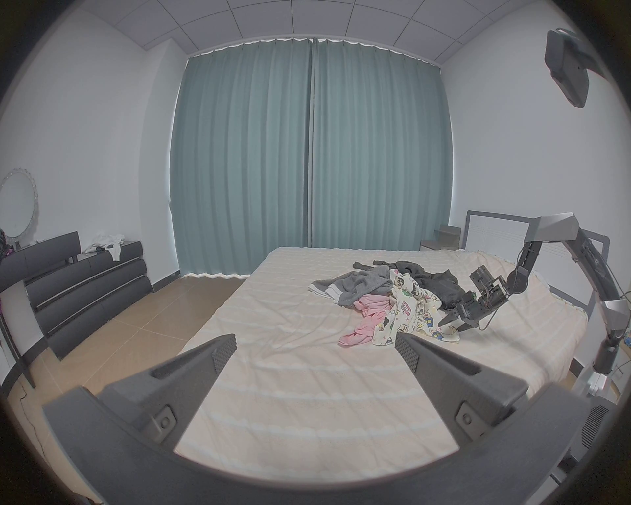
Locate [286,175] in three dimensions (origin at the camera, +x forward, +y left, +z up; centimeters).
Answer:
(155.9, 27.3, 75.7)

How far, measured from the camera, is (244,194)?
5.252 feet

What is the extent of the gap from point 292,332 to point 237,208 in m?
1.54

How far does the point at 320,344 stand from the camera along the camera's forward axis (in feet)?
1.40

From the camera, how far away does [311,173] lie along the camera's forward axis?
154.7 cm

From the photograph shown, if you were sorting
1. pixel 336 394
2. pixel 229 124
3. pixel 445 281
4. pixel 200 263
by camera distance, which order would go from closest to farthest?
1. pixel 336 394
2. pixel 445 281
3. pixel 229 124
4. pixel 200 263

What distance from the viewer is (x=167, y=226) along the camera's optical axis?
60.44 inches

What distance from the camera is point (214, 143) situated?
142.9 cm

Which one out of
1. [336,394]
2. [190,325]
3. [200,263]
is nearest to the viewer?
[336,394]

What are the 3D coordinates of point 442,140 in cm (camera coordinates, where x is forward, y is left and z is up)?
(148.5, -151.4, 133.7)

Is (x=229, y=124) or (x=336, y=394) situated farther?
(x=229, y=124)

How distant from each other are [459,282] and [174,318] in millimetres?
1965

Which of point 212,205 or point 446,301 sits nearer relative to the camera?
point 446,301

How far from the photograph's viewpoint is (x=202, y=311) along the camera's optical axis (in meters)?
1.18

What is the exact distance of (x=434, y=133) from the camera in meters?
1.46

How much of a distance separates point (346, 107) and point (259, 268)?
1749 millimetres

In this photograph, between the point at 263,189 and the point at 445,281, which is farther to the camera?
the point at 263,189

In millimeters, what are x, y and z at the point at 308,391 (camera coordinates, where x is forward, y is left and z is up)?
(288, 12, -283)

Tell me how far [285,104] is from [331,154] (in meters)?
0.72

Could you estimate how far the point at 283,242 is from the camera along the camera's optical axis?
1.74 meters

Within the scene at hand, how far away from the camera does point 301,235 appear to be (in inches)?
67.62

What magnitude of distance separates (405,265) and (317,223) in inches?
39.20

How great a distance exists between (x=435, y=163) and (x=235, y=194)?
226.0 centimetres
